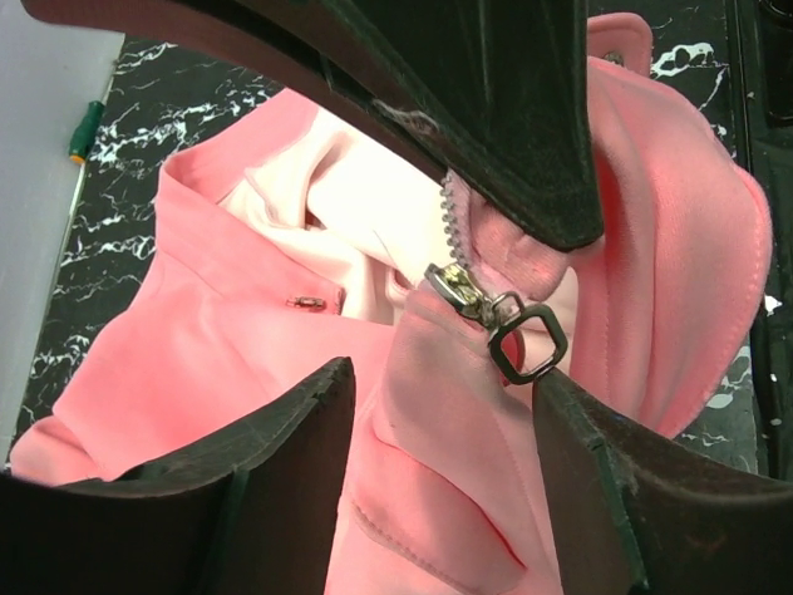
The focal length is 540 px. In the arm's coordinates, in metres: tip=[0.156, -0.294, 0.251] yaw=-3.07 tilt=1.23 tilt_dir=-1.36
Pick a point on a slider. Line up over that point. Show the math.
Slider: pixel (459, 288)
Where the gripper would land: (440, 370)
Error right in the image: about 0.017 m
Error up in the image: about 0.012 m
Image right, in the arm's axes = (cos(yaw), sin(yaw)) = (cos(-3.07), sin(-3.07)) = (-0.997, -0.072)
Image up, in the arm's axes = (-sin(yaw), cos(yaw)) = (0.072, -0.997)
Move = error right * image right + error up * image up = 0.017 * (-0.997, -0.072) + 0.012 * (0.072, -0.997) = (-0.016, -0.013) m
Goal = tip + move = (0.156, -0.294) + (-0.016, -0.013) = (0.140, -0.307) m
Length of the move = sqrt((-0.016)^2 + (-0.013)^2) = 0.021 m
Already lined up (within 0.02 m)? 0.021 >= 0.02, so no
